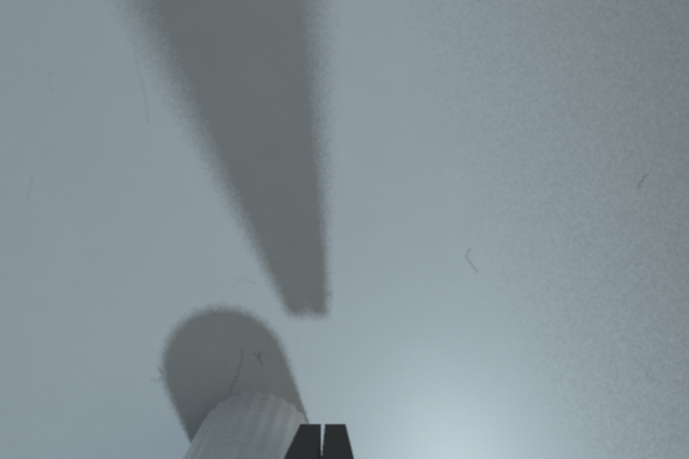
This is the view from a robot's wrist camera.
Q1. What forward advance puts the fingertips level with the point at x=620, y=275? Write numbers in words.
A1. one inch

Q2. would 2 inches of forward travel leave the gripper short of the point at x=527, y=332
Yes or no?
A2. no

Q3. Tell me if the tool tip is pointed at the point at x=527, y=332 with no more than 1 inch of miss. Yes or no?
A3. no

Q4. Say whether the arm needs to shift left or right to align with the point at x=620, y=275.
A4. right

